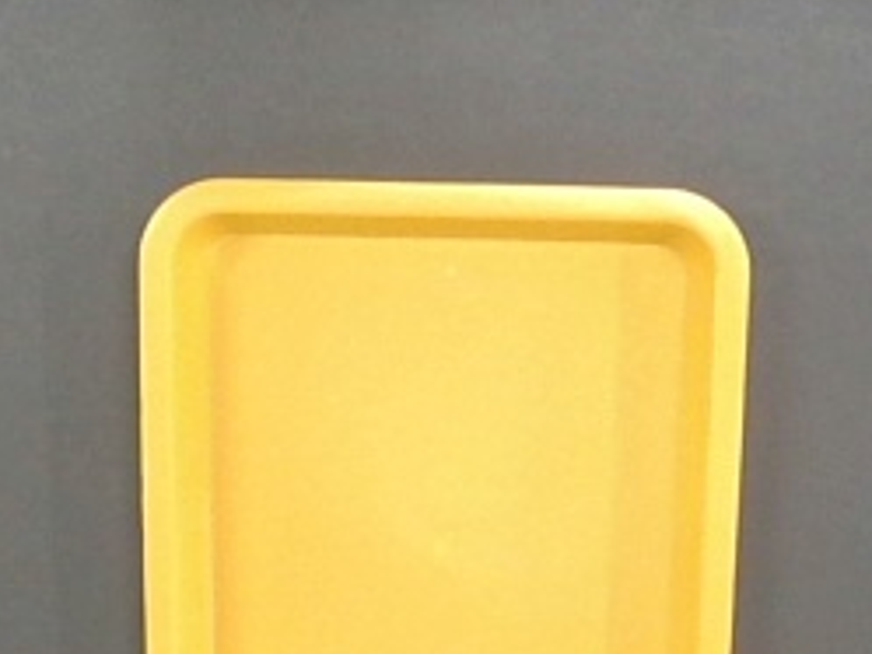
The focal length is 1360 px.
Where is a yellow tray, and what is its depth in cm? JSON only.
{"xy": [450, 540], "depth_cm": 63.8}
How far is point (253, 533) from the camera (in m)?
0.64
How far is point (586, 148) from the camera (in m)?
0.61
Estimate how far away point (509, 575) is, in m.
0.64
